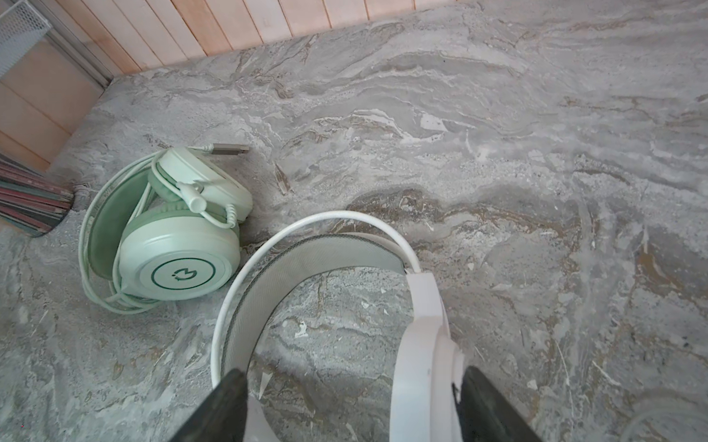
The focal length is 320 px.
**Tell me the distance from the camera to the spot at pixel (576,213).**
266 mm

**Tell me the distance from the camera to the ringed emblem at pixel (182,275).**
295 mm

**Tell me the distance from the camera to the spot at pixel (642,171).**
266 mm

**Tell me the distance from the camera to the spot at pixel (124,158).**
513 mm

**Tell me the distance from the camera to the spot at pixel (264,230).**
357 mm

**Tell me the distance from the camera to the spot at pixel (55,296).**
409 mm

**Tell me the distance from the viewpoint to the spot at pixel (480,120).**
338 mm

